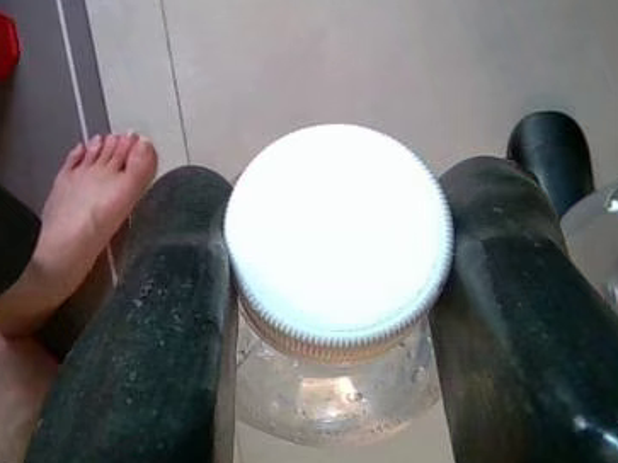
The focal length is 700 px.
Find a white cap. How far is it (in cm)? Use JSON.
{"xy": [337, 228], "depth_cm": 8.2}
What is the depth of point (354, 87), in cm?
67.4
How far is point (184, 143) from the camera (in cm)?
71.4
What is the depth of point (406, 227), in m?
0.082
